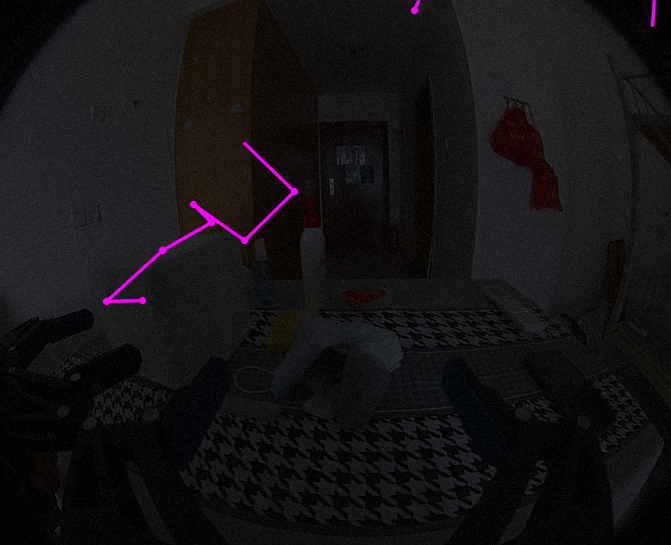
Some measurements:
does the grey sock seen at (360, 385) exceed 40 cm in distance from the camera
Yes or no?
No
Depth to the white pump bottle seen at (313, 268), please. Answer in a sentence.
The range from the camera to the white pump bottle seen at (313, 268) is 43.5 cm.
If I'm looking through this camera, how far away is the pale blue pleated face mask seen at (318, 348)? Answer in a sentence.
The pale blue pleated face mask seen at (318, 348) has a depth from the camera of 23.9 cm.
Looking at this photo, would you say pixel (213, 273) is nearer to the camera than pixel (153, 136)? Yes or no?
Yes
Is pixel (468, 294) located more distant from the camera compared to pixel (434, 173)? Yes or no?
No
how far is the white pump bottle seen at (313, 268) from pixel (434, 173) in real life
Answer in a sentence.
Measured point to point, pixel (434, 173) and the white pump bottle seen at (313, 268) are 190.7 cm apart.
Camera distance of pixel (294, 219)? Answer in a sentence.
From the lens, pixel (294, 219) is about 235.6 cm away.
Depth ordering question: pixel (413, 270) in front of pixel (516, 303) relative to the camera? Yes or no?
No
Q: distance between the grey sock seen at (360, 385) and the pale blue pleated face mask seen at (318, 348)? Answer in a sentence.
The distance separating the grey sock seen at (360, 385) and the pale blue pleated face mask seen at (318, 348) is roughly 5.4 cm.
